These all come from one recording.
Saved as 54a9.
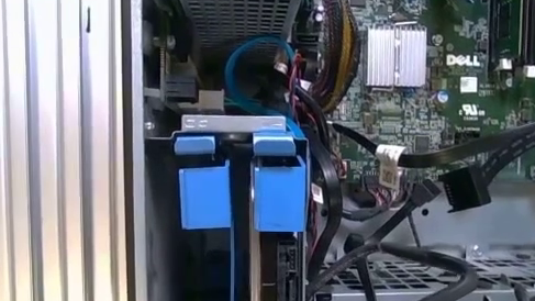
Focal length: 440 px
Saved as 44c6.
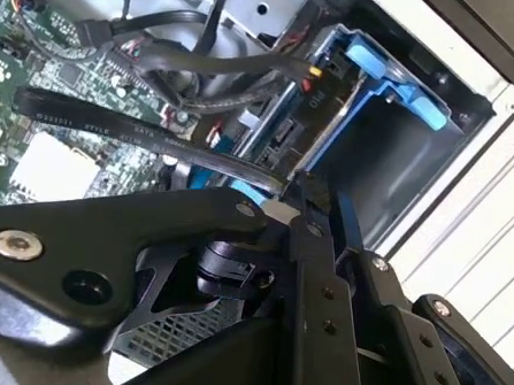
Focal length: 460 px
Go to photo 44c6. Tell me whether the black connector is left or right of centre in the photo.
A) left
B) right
A) left
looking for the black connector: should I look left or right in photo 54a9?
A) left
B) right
B) right
